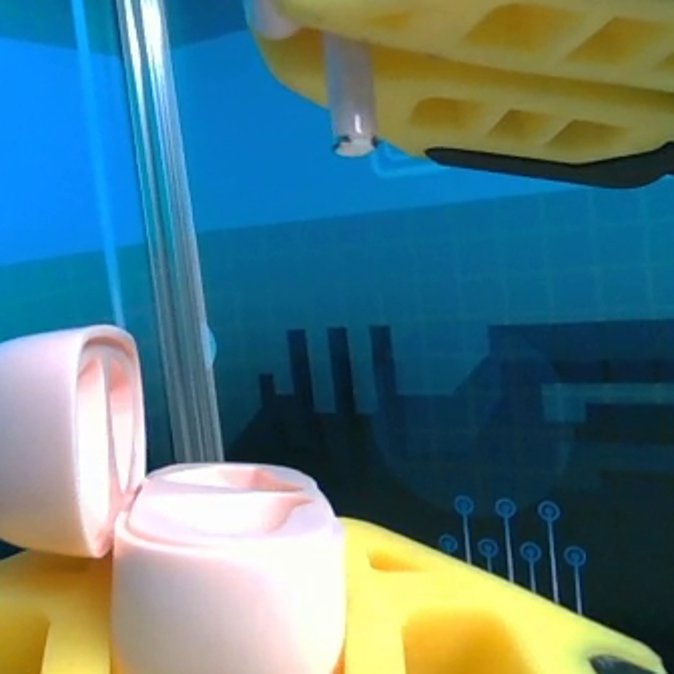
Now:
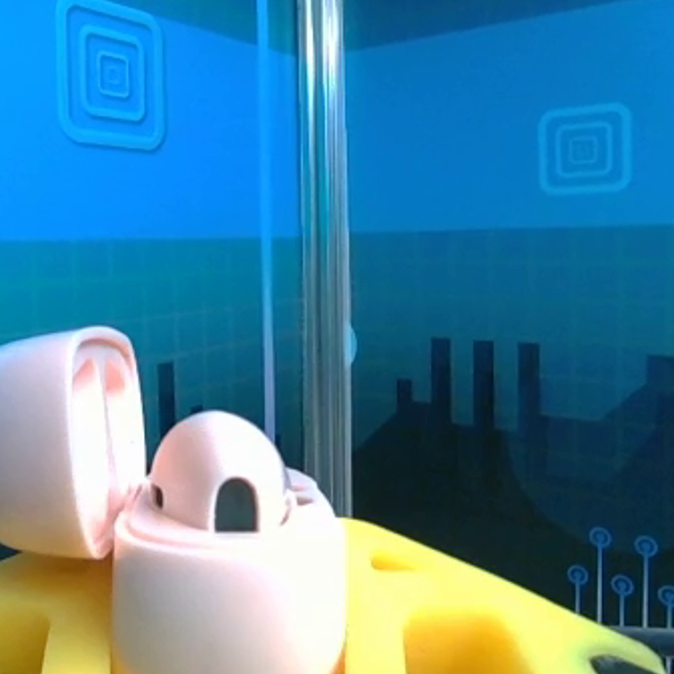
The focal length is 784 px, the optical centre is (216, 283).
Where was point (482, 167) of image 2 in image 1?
[316, 156]
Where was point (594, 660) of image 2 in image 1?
on the gripper
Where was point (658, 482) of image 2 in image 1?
[510, 446]
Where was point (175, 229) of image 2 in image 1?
[7, 253]
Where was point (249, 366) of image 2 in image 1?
hidden
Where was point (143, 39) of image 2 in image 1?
out of view
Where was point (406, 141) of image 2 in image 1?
[240, 135]
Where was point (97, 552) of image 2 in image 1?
on the gripper
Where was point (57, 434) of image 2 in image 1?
on the gripper
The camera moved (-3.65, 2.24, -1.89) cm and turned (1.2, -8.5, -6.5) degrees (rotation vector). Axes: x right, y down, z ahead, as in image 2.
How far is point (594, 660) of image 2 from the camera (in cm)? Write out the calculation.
Match in image 1: it moves with the camera, so can't triangulate
Depth by eye ≈ 6.1 cm
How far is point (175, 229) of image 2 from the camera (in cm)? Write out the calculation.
Match in image 1: (7, 253)
Lens distortion: small
Without the rotation = (7, 253) rotated by (-1.2, 8.5, 6.5) degrees = (131, 254)
Parallax in x = 131 − 175 = -44 px
Pixels from centre = 131 − 216 = -85 px
Depth = (focal length × move right − pixels from centre × move ahead) ÷ parallax = (784 × (-3.65) − (-85) × (-1.89)) ÷ (-44) = (-2861.6 − 160.65) ÷ (-44) = -3022.25 ÷ (-44) = 68.7 cm
